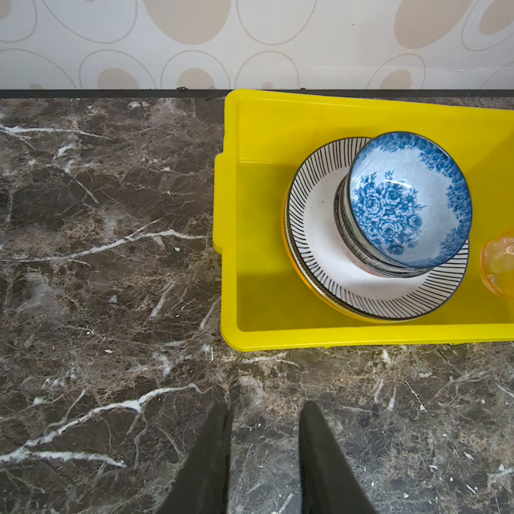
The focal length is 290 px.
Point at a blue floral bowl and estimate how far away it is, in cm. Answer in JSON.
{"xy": [402, 207], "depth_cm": 29.9}
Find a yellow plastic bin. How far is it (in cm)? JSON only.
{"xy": [277, 125], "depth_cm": 33.2}
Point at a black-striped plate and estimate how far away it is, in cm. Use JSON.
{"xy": [380, 298], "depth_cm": 30.4}
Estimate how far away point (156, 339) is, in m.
0.30
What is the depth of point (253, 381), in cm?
29.9
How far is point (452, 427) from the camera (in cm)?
30.6
